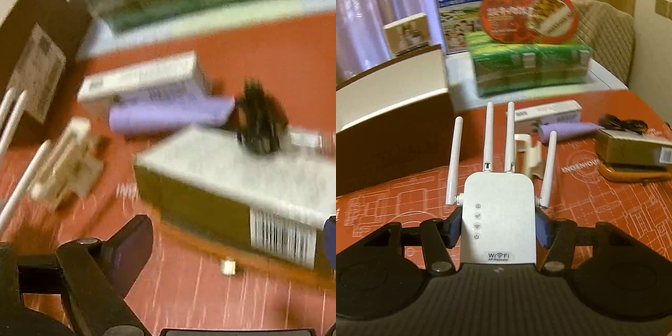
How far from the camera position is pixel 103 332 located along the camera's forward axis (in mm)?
63

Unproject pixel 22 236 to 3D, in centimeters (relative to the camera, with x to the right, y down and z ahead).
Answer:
(-14.6, 6.9, 36.6)

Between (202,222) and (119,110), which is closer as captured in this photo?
(202,222)

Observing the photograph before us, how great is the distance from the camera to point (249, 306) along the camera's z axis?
23.2 centimetres

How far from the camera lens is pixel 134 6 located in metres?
0.426

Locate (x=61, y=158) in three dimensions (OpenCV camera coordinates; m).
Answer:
(-0.098, -0.007, 0.349)

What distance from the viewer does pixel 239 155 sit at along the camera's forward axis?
0.234 m

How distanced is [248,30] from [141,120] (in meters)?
0.144

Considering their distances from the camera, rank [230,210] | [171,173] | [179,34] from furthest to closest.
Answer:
[179,34] → [171,173] → [230,210]

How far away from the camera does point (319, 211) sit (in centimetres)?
18.2

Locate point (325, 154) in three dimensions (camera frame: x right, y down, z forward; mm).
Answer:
(111, -9, 261)

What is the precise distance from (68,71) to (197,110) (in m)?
0.236

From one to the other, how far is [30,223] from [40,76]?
169 mm

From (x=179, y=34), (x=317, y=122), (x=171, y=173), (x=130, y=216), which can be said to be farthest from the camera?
(x=179, y=34)

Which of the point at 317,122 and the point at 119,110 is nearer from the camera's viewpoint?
the point at 317,122

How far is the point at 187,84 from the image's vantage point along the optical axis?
1.061ft

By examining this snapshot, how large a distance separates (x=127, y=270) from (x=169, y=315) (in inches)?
6.20

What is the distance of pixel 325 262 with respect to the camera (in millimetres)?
189

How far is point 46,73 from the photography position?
0.439m

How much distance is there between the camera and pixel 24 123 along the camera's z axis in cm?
41.0

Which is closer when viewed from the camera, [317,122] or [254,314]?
[254,314]

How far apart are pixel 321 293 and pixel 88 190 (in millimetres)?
222

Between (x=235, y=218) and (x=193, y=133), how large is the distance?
0.248 ft
